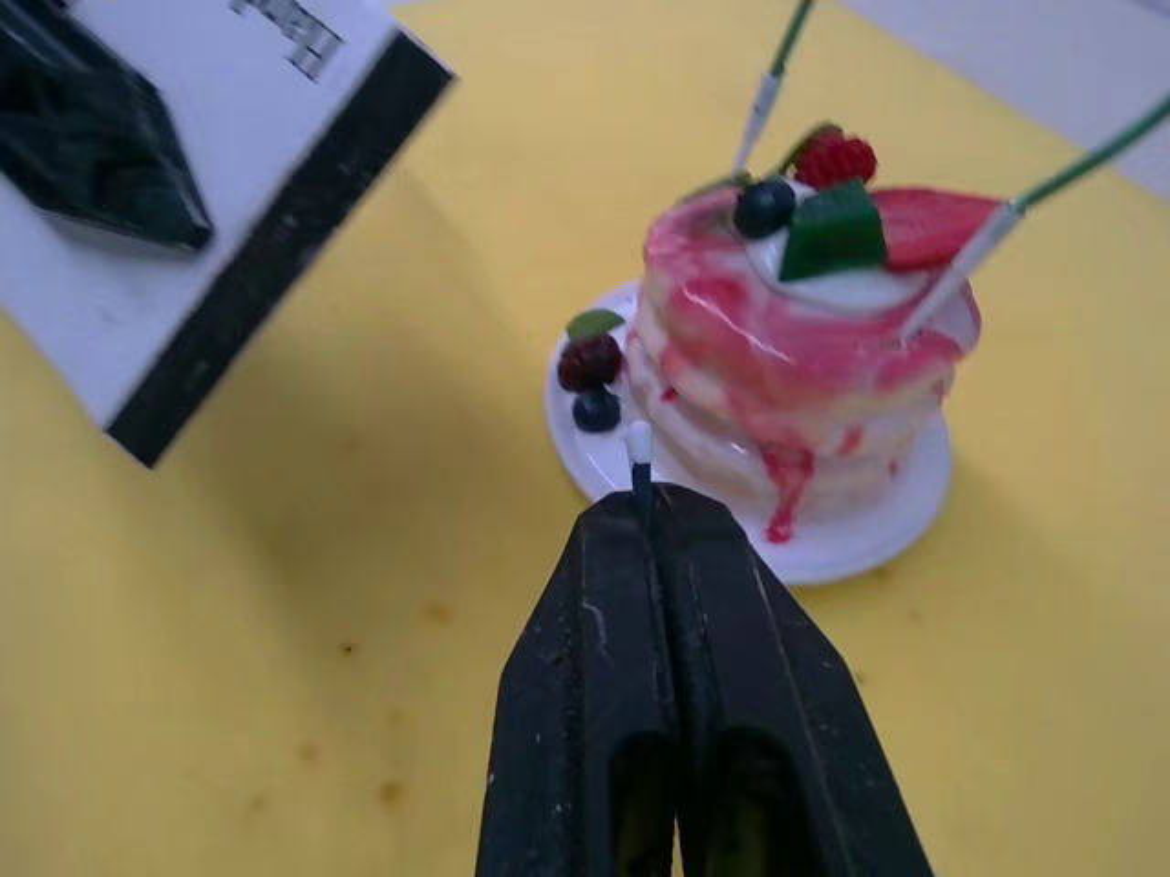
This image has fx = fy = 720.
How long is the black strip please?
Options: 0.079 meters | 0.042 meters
0.079 meters
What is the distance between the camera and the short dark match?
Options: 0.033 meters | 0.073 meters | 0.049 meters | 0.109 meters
0.109 meters
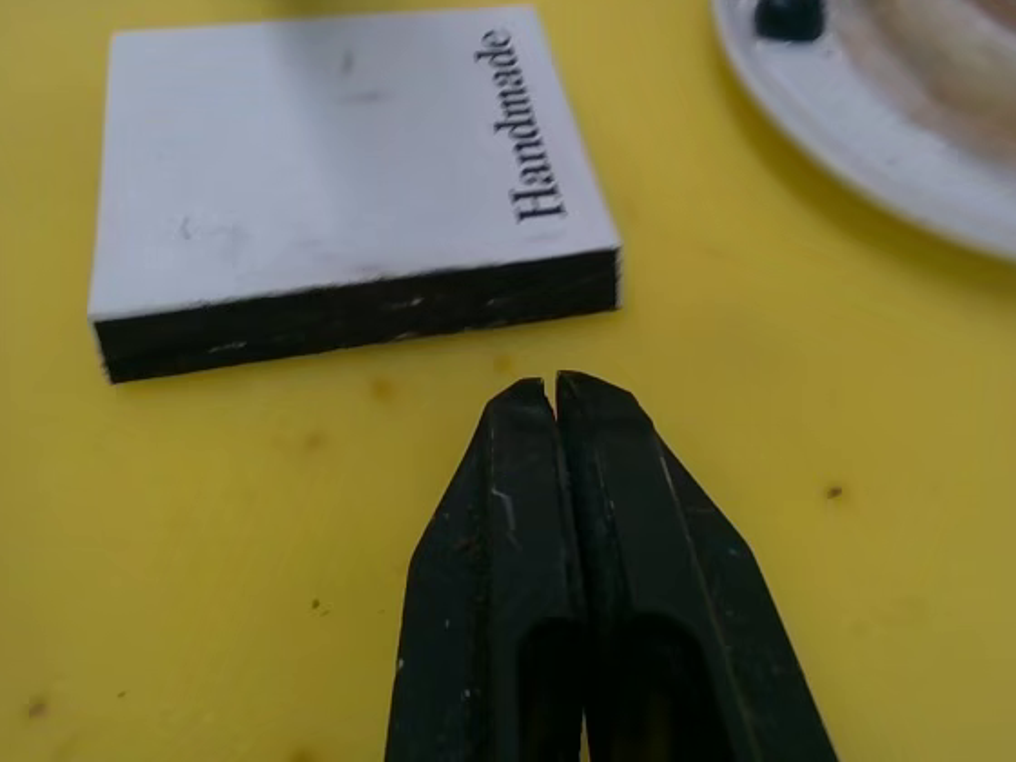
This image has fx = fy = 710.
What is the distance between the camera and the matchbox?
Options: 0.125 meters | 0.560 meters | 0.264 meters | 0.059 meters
0.125 meters
